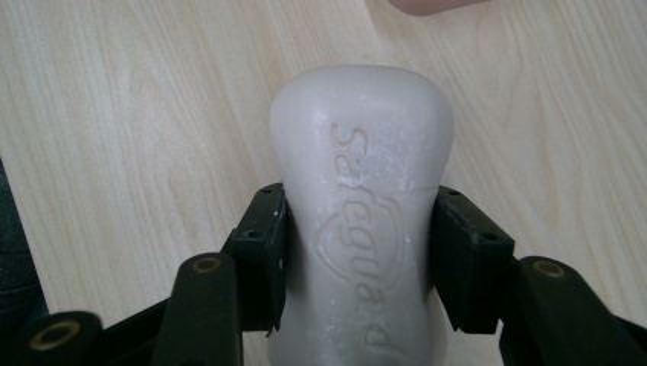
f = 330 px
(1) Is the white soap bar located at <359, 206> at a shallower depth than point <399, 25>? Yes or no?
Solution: Yes.
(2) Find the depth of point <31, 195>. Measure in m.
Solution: Depth: 0.151m.
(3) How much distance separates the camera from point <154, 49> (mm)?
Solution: Its depth is about 161mm.
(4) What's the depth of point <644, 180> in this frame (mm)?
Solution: Estimated at 176mm.
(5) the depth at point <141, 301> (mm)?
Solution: Estimated at 151mm.
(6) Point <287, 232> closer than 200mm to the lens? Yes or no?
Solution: Yes.
